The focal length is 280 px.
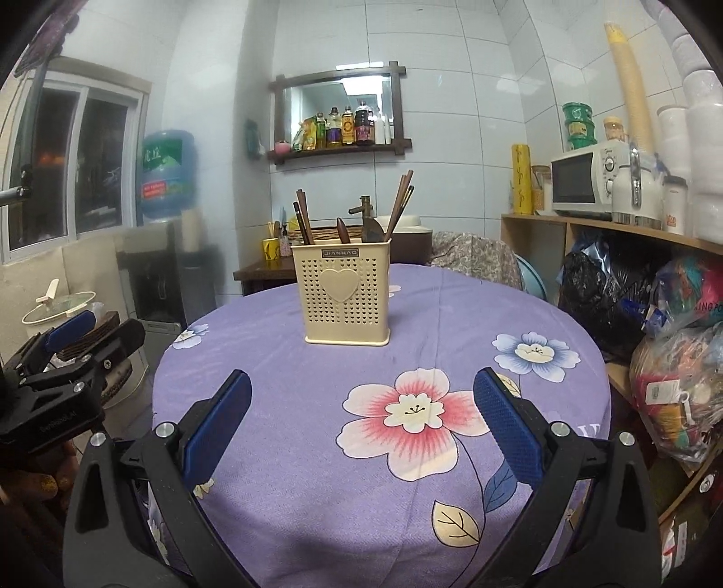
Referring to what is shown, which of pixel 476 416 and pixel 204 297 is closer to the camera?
pixel 476 416

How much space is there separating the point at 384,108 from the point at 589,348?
1461mm

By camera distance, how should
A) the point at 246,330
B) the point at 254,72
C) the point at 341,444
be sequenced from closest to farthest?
the point at 341,444, the point at 246,330, the point at 254,72

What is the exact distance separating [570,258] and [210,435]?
3.127 ft

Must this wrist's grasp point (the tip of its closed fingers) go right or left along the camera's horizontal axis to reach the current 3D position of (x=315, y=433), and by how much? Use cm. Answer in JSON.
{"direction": "left", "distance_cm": 4.6}

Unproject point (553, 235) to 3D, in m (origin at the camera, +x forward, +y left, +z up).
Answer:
(1.092, -0.925, 0.273)

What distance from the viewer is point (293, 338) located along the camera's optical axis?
0.45 metres

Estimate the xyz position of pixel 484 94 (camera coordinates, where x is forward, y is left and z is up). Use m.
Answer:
(1.171, -0.691, 1.117)

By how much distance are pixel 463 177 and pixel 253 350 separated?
1.36 metres

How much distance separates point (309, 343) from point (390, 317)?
0.17 m

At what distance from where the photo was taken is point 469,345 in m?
0.39

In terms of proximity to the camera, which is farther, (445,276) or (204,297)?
(204,297)

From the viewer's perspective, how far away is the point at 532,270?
108.9 cm

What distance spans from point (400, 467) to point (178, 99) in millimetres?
1690

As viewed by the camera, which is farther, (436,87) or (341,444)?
(436,87)

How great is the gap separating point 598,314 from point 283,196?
1.53 metres

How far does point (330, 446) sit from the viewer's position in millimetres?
223

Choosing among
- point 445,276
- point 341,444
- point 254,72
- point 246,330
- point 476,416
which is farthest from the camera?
point 254,72

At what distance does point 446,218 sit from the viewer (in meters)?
1.40

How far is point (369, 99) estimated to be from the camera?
1.26m

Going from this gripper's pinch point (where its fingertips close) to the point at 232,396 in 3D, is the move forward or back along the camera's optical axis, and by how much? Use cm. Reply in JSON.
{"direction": "back", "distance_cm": 4.1}

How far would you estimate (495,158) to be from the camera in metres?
1.28

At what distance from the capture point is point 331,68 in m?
1.21

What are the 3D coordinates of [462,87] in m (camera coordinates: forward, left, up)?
(1.177, -0.563, 1.145)

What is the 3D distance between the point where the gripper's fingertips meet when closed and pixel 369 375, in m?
0.22

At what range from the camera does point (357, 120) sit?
47.73 inches

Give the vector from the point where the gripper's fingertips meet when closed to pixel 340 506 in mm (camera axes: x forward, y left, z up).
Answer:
(30, 17, -121)
